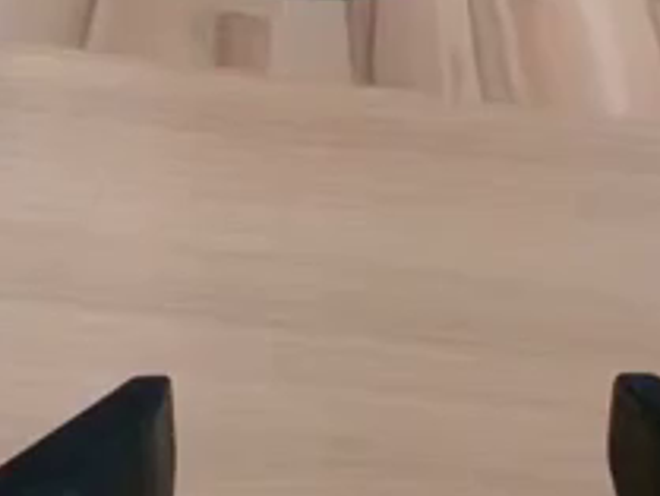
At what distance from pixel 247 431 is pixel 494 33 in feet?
1.29

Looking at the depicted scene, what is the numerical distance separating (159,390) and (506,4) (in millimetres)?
542

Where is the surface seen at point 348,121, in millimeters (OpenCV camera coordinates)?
(6, -39, 316)

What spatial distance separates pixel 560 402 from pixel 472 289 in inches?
1.56

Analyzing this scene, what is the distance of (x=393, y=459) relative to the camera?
0.825 feet

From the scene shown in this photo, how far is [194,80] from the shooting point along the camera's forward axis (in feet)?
1.04

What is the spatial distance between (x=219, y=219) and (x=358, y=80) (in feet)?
0.91

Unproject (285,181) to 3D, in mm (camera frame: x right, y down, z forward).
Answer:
(-13, -19, 297)

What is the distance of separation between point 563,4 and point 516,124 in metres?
0.32

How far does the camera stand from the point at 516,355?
0.902ft

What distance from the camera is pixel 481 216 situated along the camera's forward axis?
30.2 cm

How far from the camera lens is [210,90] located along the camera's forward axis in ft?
1.03

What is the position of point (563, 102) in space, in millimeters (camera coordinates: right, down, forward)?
(128, -79, 562)

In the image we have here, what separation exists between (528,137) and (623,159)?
3.1cm

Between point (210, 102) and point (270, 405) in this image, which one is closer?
point (270, 405)

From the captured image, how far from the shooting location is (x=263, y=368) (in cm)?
26.0

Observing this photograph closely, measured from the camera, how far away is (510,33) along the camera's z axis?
23.20 inches

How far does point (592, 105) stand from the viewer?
0.56m

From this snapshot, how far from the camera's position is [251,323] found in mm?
267
